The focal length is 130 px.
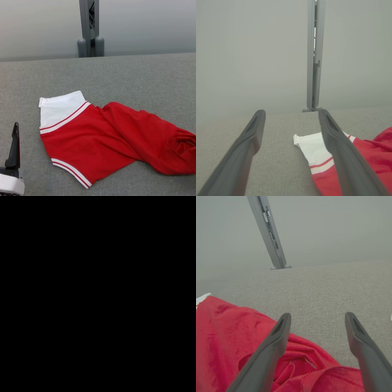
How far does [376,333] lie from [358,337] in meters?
0.147

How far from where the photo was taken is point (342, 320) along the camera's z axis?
21.8cm

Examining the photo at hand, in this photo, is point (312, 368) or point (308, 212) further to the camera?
point (308, 212)

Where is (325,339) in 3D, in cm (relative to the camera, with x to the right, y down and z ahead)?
(4.8, 7.1, 19.8)

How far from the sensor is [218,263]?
81.4 cm

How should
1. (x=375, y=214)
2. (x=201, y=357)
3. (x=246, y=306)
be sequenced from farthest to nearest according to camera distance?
(x=375, y=214) > (x=246, y=306) > (x=201, y=357)

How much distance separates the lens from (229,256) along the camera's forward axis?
2.533 feet

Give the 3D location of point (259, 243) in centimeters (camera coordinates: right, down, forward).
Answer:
(-16.2, -24.2, 69.4)

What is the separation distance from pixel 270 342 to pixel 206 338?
6.73 inches

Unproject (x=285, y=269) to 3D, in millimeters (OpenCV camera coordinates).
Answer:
(-26, -76, 441)

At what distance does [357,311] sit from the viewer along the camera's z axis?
227mm

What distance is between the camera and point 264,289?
0.350 metres

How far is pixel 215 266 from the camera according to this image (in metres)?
0.834

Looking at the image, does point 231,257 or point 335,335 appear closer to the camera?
point 335,335

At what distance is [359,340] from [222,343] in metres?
0.187

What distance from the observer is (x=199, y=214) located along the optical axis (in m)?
0.659

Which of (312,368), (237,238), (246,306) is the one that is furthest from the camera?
(237,238)

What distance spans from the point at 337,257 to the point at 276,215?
32.9 cm

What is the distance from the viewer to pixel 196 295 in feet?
1.355

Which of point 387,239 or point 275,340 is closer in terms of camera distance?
point 275,340

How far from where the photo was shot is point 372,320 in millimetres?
205

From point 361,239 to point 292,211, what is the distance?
1.055ft

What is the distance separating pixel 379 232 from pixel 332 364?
61.8cm
